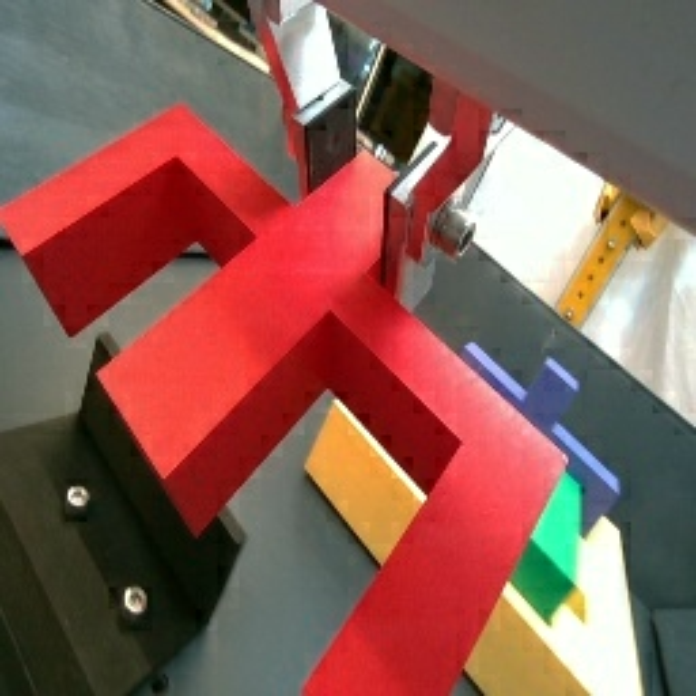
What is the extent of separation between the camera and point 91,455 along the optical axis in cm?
22.9

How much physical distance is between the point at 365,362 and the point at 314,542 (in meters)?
0.195

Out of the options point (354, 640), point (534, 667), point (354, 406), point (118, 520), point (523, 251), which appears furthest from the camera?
point (523, 251)

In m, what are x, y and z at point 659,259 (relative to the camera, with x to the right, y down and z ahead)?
(0.409, -0.084, 0.538)

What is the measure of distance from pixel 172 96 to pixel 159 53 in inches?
1.33

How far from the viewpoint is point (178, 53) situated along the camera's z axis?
466 mm

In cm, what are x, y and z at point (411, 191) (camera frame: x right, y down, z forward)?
(1.8, -3.0, 10.8)

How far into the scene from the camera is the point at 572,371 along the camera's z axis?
49.9 centimetres

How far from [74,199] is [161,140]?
3.1 cm

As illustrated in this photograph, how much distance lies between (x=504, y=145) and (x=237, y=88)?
0.388 m

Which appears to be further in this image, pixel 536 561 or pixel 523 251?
pixel 523 251

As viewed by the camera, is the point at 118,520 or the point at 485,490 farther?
the point at 118,520

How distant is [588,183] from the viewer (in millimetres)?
582

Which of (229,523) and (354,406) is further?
(229,523)

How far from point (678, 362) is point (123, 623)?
62.9cm

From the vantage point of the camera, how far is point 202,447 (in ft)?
0.309

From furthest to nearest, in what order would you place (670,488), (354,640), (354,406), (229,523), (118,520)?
(670,488)
(118,520)
(229,523)
(354,406)
(354,640)

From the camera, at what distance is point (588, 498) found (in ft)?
1.175

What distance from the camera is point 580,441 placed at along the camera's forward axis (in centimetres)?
49.2

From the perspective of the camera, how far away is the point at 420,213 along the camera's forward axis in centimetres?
11.0

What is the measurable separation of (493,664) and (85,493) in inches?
9.60

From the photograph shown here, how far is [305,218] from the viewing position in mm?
127

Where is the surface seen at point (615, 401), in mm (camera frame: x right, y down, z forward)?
(312, 46, 476)
